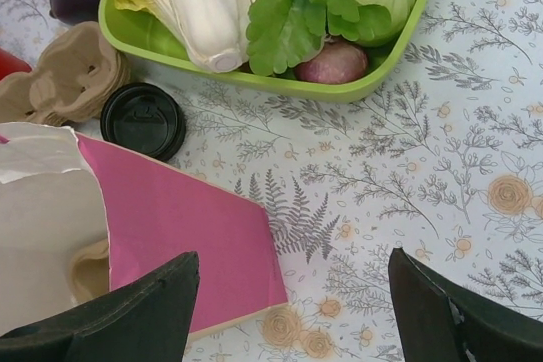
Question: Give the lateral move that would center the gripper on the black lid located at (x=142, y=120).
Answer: 18.4 cm left

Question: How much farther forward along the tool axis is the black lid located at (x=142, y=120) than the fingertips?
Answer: approx. 29.9 cm

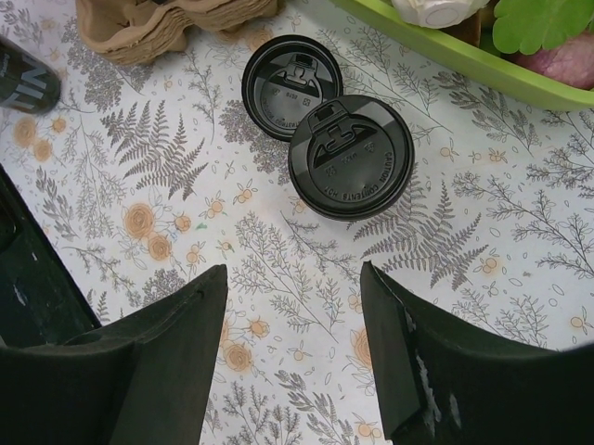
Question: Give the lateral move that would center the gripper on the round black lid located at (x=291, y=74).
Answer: 0.5 cm left

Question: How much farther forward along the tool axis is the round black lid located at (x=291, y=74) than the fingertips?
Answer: approx. 24.9 cm

